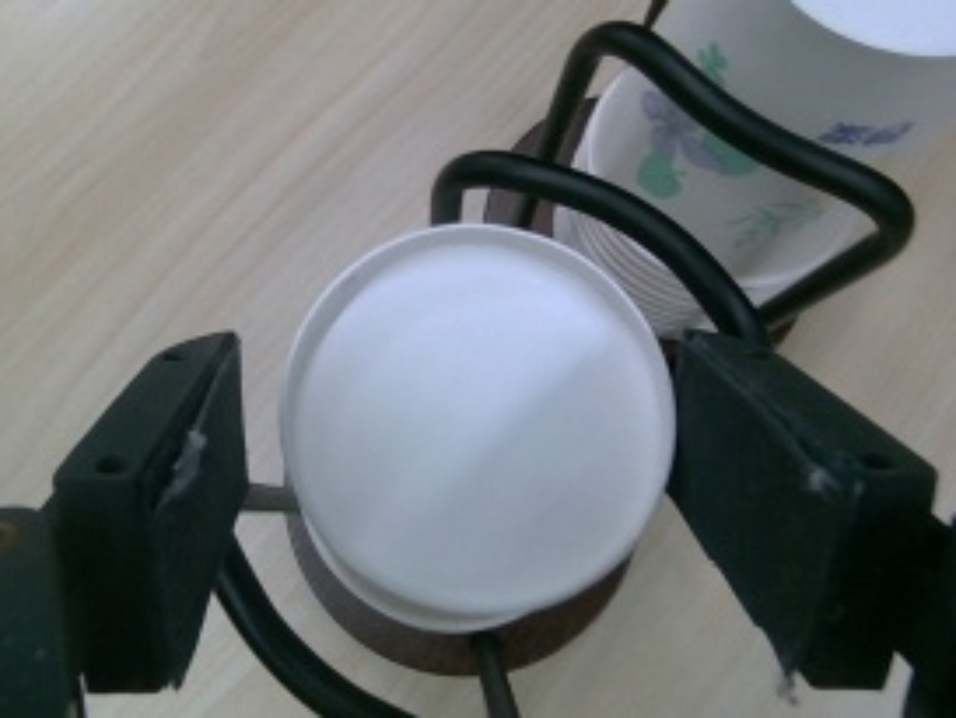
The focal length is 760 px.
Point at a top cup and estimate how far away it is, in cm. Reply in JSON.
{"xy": [478, 425], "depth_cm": 9.0}
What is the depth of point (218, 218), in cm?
26.7
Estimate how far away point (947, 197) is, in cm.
26.2
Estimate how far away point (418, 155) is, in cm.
27.2
